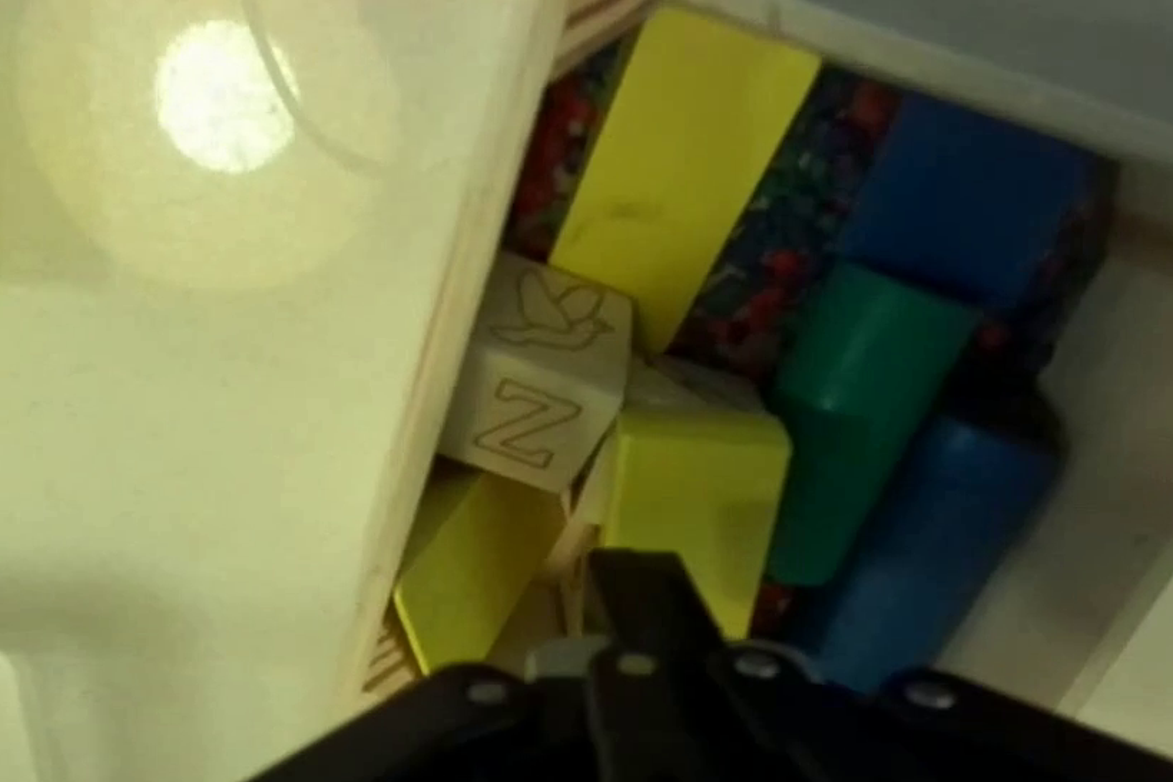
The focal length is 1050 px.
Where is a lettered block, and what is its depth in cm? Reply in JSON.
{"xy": [537, 396], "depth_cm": 17.9}
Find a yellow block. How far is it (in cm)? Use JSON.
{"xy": [715, 85], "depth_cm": 18.1}
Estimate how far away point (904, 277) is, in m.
0.194
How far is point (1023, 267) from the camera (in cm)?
19.4
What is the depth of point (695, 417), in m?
0.182
